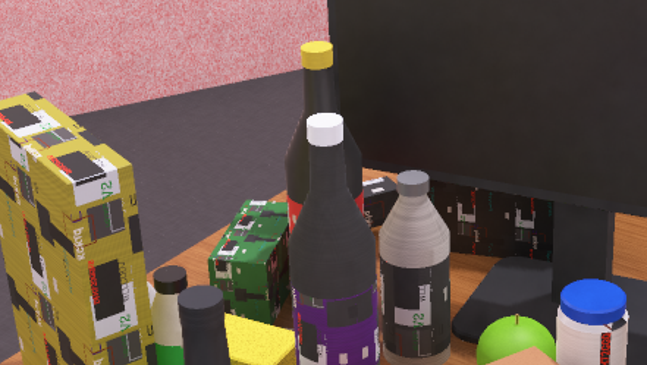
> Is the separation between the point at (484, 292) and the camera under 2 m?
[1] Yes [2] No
[1] Yes
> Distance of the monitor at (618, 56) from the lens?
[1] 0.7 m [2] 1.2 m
[2] 1.2 m
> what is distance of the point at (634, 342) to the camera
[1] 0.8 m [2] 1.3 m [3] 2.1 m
[2] 1.3 m
